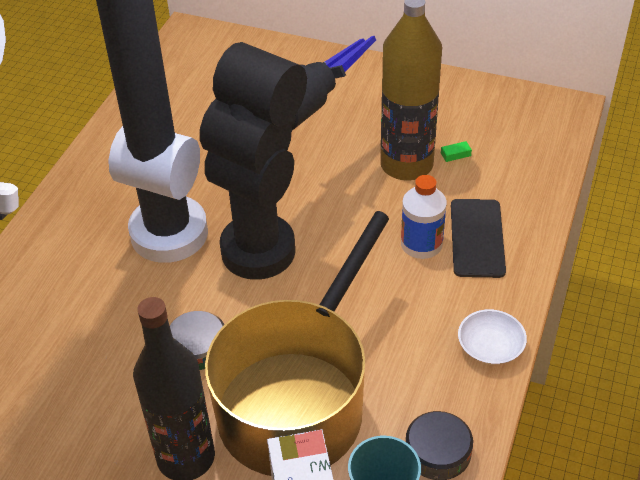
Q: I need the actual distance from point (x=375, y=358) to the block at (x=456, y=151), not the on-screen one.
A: 0.43 meters
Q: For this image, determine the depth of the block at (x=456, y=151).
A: 1.68 meters
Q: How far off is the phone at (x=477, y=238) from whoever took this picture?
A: 1.55 meters
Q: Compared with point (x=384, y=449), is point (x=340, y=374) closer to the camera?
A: no
